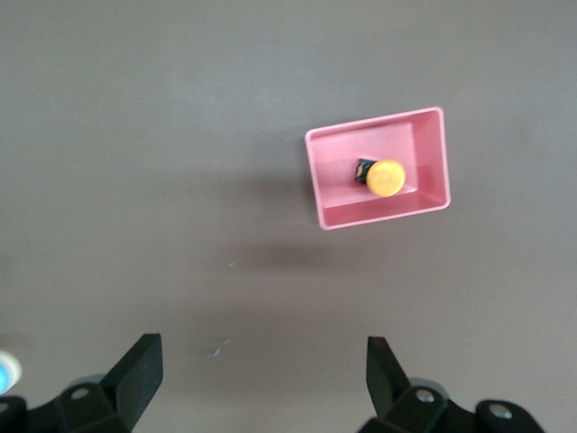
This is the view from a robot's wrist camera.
- Grasp planning: width of the yellow button located at 385,176, in centimetres? A rough figure will do. Number only.
= 4
- The pink bin located at 409,137 is how far from the yellow button located at 385,176, in centimetres? A rough figure will do. Number only.
= 10
- For the pink bin located at 409,137 and the yellow button located at 385,176, whose distance to the camera is larger?
= pink bin
